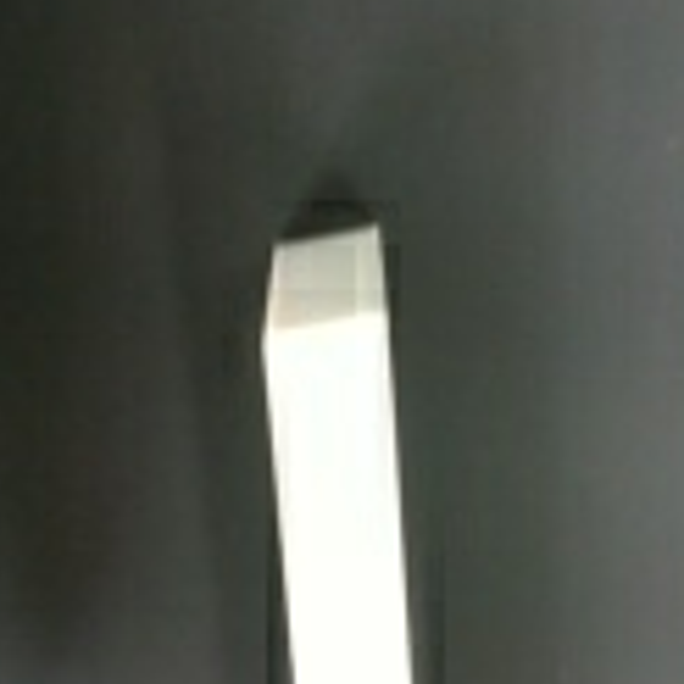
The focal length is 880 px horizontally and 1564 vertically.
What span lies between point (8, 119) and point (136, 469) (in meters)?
0.045

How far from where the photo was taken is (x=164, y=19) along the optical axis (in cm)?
16.6

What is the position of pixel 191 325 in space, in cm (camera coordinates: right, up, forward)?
(-3.0, 0.2, 17.8)

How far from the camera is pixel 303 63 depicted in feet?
0.552

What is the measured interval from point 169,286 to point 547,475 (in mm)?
82

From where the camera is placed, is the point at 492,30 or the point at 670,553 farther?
the point at 670,553

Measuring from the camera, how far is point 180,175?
0.172 meters

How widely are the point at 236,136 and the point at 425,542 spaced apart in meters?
0.062

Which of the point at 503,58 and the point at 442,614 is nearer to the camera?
the point at 503,58

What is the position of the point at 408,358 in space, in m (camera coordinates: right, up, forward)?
(0.014, -0.002, 0.180)

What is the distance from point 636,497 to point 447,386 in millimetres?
45

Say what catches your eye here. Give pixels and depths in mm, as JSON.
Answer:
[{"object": "white bar", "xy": [353, 592], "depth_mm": 156}]

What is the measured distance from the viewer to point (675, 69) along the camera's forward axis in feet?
0.555

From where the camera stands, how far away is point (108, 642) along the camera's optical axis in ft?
0.626

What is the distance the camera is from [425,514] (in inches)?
7.34

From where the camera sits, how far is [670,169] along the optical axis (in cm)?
17.3

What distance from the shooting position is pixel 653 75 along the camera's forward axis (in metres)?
0.169
